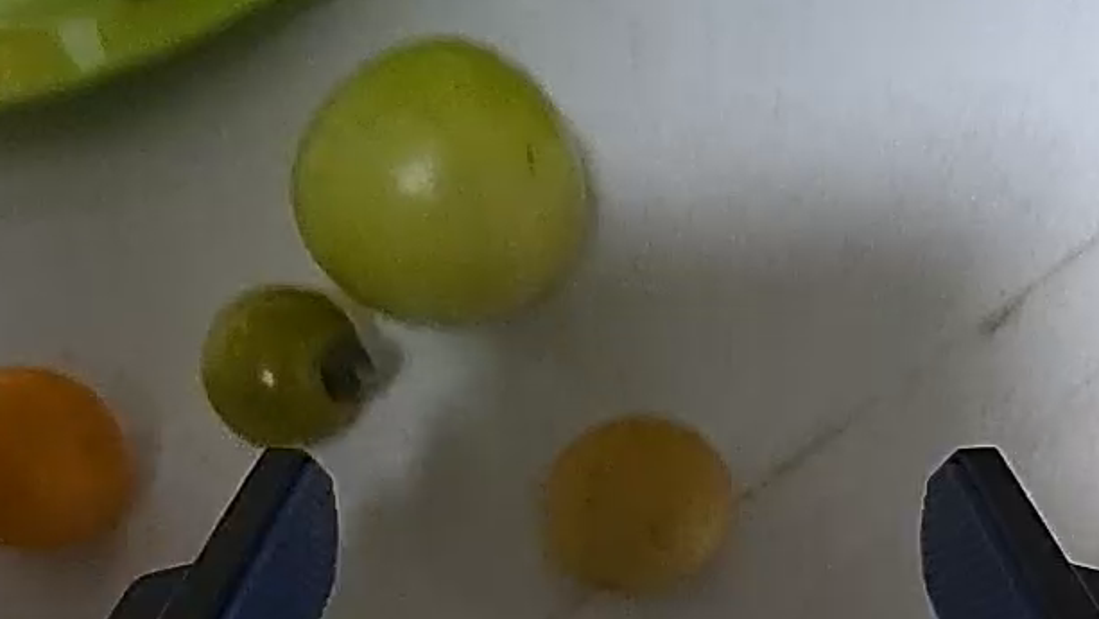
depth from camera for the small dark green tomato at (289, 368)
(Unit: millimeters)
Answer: 171
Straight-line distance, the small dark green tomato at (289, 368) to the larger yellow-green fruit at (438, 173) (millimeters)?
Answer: 40
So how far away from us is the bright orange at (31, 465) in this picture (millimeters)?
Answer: 155
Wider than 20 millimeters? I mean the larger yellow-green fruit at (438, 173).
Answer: Yep.
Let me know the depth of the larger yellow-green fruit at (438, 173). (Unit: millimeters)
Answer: 171
